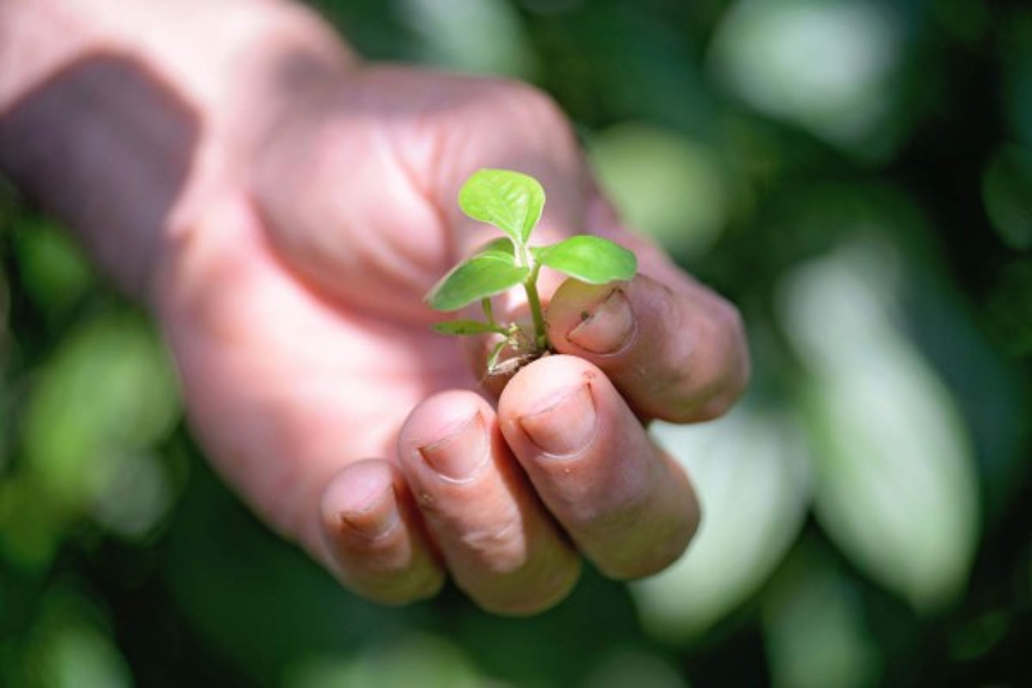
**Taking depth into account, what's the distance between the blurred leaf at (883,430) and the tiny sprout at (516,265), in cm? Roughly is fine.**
21

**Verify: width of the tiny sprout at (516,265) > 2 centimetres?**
yes

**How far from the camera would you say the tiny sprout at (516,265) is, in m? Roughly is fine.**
0.45

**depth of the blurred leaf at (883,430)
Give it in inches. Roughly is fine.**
24

